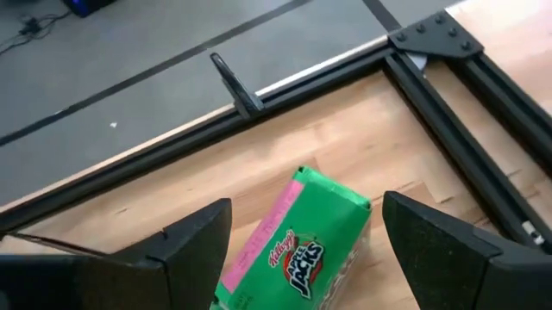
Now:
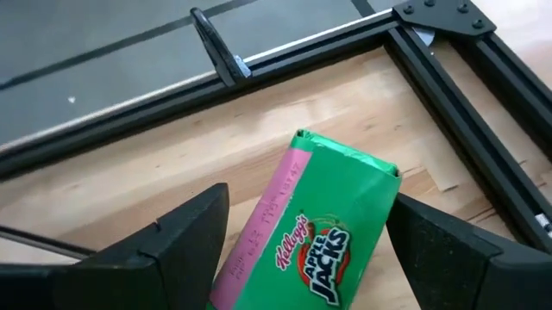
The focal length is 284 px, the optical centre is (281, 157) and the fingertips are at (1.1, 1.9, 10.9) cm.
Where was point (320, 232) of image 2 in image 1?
[302, 244]
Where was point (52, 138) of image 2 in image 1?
[103, 171]
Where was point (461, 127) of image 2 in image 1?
[452, 143]
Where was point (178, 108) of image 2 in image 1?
[204, 139]
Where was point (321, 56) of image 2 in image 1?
[325, 85]
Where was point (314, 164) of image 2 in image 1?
[305, 194]
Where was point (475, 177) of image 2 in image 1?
[469, 189]
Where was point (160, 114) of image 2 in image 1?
[190, 145]
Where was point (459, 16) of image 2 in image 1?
[449, 40]
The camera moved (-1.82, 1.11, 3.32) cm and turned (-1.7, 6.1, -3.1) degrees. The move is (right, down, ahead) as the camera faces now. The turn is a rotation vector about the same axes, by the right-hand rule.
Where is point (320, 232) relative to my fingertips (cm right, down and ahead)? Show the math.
Match in image 1: (302, 244)
Lens distortion: small
With the camera's turn undone = (302, 244) rotated by (1.7, -6.1, 3.1) degrees = (267, 235)
Shift in x = 267 - 320 = -53 px
Pixels from centre = 267 - 281 = -14 px
Depth = (focal length * move right - pixels from centre * move ahead) / shift = (284 * (-1.82) - (-14) * 3.32) / (-53) = (-516.88 - (-46.48)) / (-53) = -470.4 / (-53) = 8.9 cm
Right of the camera = (x - centre x) * depth / focal length = (320 - 281) * 8.9 / 284 = 1.2 cm
Down from the camera = (y - centre y) * depth / focal length = (232 - 157) * 8.9 / 284 = 2.4 cm
From the fingertips = (right, down, depth) - fingertips = (1.2, 2.4, 8.9) - (1.1, 1.9, 10.9) = (0.1, 0.5, -2.0) cm
Between the fingers? yes
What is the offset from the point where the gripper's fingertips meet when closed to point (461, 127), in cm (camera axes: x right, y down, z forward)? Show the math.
Match in image 1: (452, 143)
Lens distortion: small
With the camera's turn undone = (452, 143) rotated by (1.7, -6.1, 3.1) degrees = (414, 144)
Shift in x = 414 - 461 = -47 px
Pixels from centre = 414 - 281 = 133 px
Depth = (focal length * move right - pixels from centre * move ahead) / shift = (284 * (-1.82) - 133 * 3.32) / (-47) = (-516.88 - 441.56) / (-47) = -958.44 / (-47) = 20.4 cm
Right of the camera ≈ 13.1 cm
Down from the camera ≈ -2.2 cm
From the fingertips = (right, down, depth) - fingertips = (13.1, -2.2, 20.4) - (1.1, 1.9, 10.9) = (12.0, -4.1, 9.5) cm
Between the fingers? no
